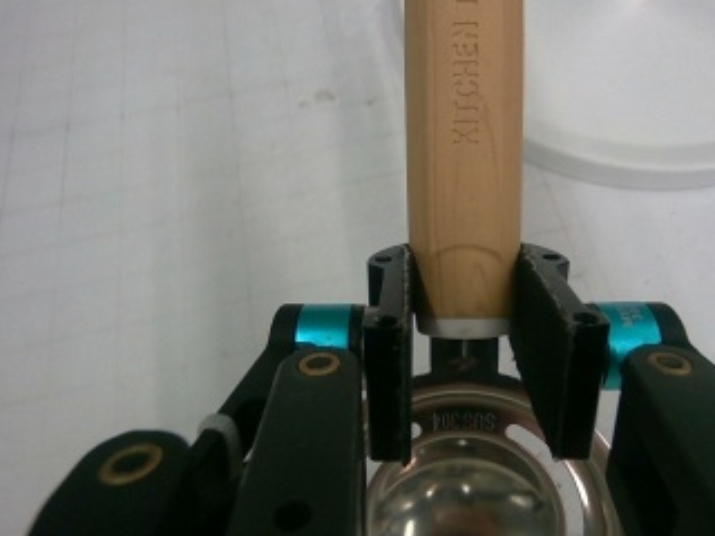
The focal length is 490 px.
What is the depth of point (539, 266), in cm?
9.2
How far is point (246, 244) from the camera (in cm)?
18.4
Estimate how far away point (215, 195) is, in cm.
19.3
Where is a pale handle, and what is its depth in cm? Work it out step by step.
Position in the image: (463, 32)
Edges: (407, 169), (521, 169)
Span in pixels = 521 - 407 = 114 px
Actual span ~ 2.3 cm
Depth = focal length * actual span / span in pixels = 490 * 2.3 / 114 = 9.9 cm
